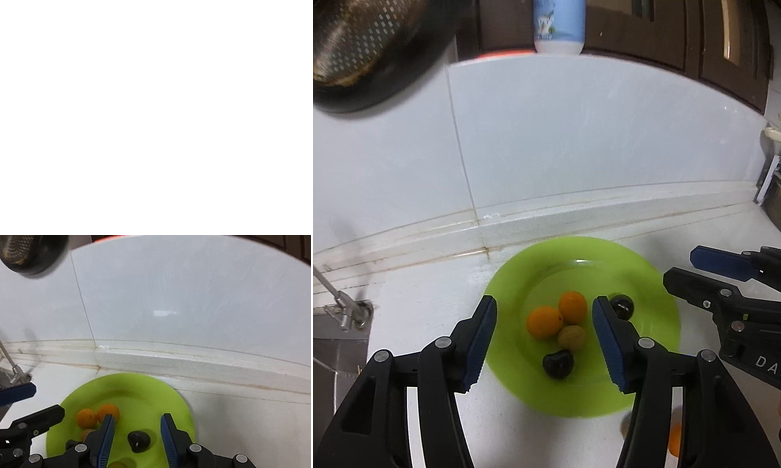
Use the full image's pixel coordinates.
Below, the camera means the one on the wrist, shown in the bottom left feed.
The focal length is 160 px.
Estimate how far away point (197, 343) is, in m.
0.25
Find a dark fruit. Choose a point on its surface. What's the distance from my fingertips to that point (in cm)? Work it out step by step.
Where the fingertips would meet: at (138, 419), depth ≈ 12.9 cm
Dark fruit: at (139, 441), depth ≈ 18.5 cm
Forward = object depth - fingertip depth = 18.5 - 12.9 = 5.6 cm
Right of the fingertips ≈ 0.1 cm
Down from the fingertips ≈ 4.5 cm
Total distance = √(forward² + right² + down²) = √(5.6² + 0.1² + 4.5²) = 7.2 cm
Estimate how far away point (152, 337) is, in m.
0.27
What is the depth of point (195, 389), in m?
0.27
